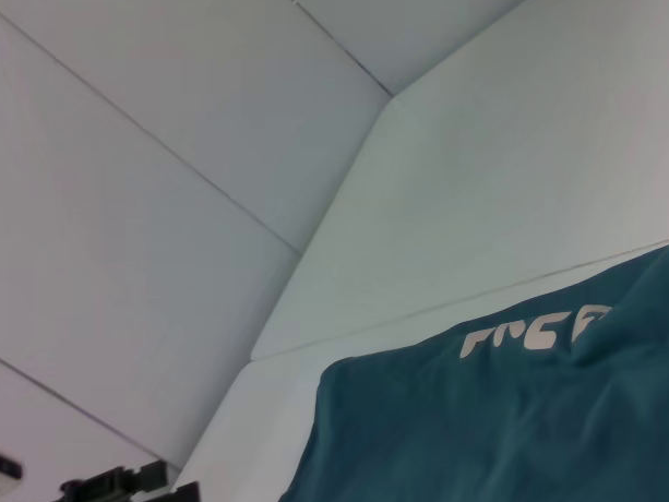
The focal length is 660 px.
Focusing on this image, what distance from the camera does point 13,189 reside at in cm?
89.4

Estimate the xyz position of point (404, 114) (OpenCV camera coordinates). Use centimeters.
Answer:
(12.3, -24.2, 116.7)

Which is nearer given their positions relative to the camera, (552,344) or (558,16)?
(552,344)

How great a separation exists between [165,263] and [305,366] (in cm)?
31.0

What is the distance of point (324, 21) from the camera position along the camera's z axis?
118.4cm

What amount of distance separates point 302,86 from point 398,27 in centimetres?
19.5

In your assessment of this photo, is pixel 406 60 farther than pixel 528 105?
Yes

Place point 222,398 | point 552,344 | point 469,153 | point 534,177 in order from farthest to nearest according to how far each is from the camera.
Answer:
point 222,398 → point 469,153 → point 534,177 → point 552,344

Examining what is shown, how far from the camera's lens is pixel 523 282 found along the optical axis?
0.550 meters

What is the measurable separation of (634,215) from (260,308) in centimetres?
66.9

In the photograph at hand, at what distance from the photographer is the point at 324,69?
119.5 centimetres

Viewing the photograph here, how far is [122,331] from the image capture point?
0.942 meters

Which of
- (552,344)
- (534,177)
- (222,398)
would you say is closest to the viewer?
(552,344)

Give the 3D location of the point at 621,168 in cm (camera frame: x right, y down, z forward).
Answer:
(23.6, -6.8, 54.5)

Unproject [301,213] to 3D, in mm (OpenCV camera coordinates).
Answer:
(-56, -65, 1129)

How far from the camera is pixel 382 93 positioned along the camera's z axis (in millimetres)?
1269

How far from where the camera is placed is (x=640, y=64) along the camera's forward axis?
0.629 metres

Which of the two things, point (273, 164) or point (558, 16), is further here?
point (273, 164)

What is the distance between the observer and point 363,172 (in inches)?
44.53

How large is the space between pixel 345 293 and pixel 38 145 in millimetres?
469

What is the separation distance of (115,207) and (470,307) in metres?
0.585

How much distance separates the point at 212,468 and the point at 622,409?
0.590 meters

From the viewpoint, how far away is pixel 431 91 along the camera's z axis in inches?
44.23
